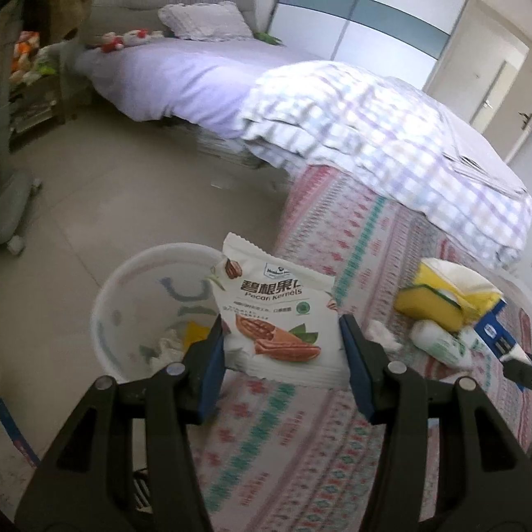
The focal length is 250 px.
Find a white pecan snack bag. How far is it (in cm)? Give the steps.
Position in the image: (276, 305)
Edges: (224, 321), (334, 303)
Apparent size = √((334 − 224)² + (321 − 303)²) = 111 px
Real size ≈ 5.4 cm
Distance from the camera = focal length × real size / apparent size = 250 × 5.4 / 111 = 12.2 cm
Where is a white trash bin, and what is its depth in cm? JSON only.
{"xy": [160, 290], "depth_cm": 31.6}
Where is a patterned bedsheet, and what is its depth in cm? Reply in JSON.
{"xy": [287, 457], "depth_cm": 17.0}
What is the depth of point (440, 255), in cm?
41.5
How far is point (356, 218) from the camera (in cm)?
39.6
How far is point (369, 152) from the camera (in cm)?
41.4
